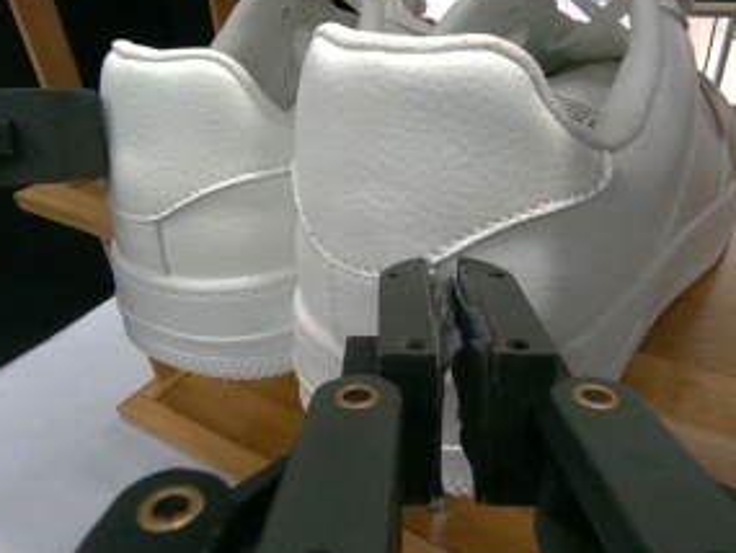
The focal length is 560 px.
- Q: distance between the spot at pixel <479, 125> and the spot at pixel <468, 117> (millimetres)?
- 2 millimetres.
- What's the distance to the spot at pixel <535, 425> from the camera position (millimetres)?
- 71 millimetres.
- Please report the distance between the lens and the spot at pixel <468, 117>. (in millimetres)
- 90 millimetres.
- Depth check: which is nearer the camera, the spot at pixel <652, 68> or the spot at pixel <466, 140>?
- The spot at pixel <466, 140>.
